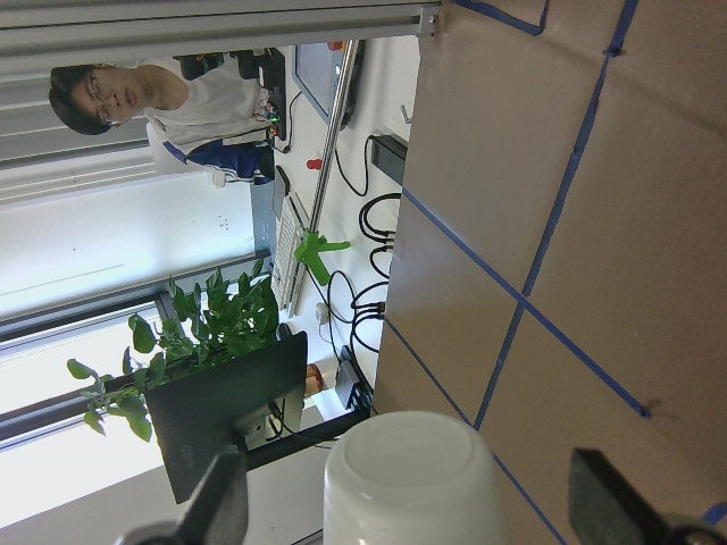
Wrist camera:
depth reading for the spot at pixel column 426, row 193 (millimetres): 660
depth of the spot at pixel column 585, row 192 (millimetres): 448
point-to-point distance the spot at pixel column 426, row 193–the spot at pixel column 293, row 209 (millimetres): 651
the spot at pixel column 556, row 61 vs the spot at pixel column 293, row 209 nearer: spot at pixel column 556, row 61
